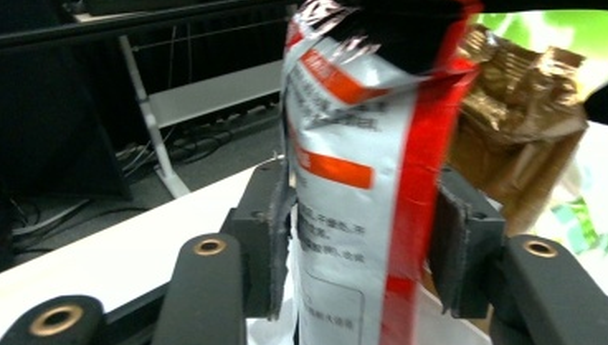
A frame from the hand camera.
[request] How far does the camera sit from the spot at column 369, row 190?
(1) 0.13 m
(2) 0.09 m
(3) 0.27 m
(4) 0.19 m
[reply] 2
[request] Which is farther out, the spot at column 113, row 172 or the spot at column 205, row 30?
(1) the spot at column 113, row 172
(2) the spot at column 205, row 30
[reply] 2
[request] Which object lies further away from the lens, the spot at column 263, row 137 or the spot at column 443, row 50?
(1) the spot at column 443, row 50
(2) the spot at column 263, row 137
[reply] 2
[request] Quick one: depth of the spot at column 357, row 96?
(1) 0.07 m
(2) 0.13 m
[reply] 1
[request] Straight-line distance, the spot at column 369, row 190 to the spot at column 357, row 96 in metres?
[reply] 0.03 m
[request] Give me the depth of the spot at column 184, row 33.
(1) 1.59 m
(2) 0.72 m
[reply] 1
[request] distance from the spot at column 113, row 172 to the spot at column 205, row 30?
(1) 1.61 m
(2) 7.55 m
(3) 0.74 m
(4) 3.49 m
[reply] 3
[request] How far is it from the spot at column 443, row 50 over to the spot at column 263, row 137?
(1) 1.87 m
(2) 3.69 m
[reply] 1
